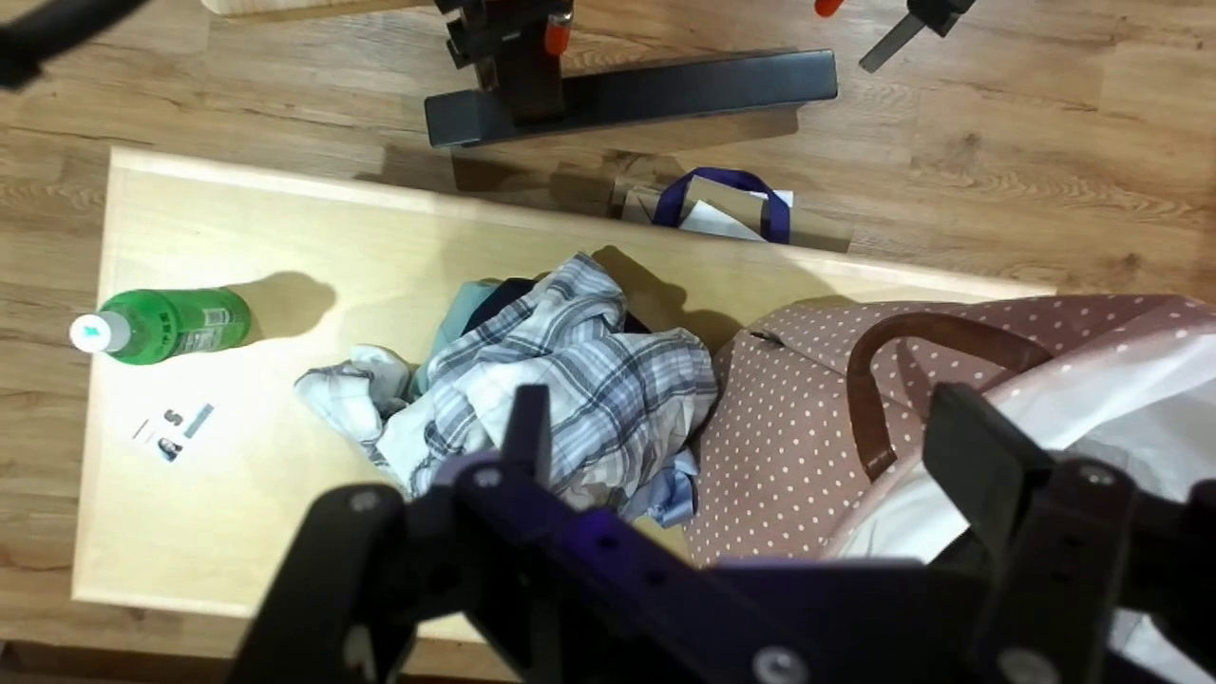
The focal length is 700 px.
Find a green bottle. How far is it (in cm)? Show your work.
Location: (185, 323)
Edge pixels: (160, 289), (161, 361)
Apparent size = √((161 - 160)² + (361 - 289)²) = 72 px
True size ≈ 6.5 cm
Distance from the camera = focal length × true size / apparent size = 700 × 6.5 / 72 = 63.2 cm
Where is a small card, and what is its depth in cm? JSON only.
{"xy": [174, 432], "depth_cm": 76.9}
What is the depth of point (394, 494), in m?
0.11
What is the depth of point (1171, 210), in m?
1.27
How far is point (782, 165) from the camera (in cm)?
124.9
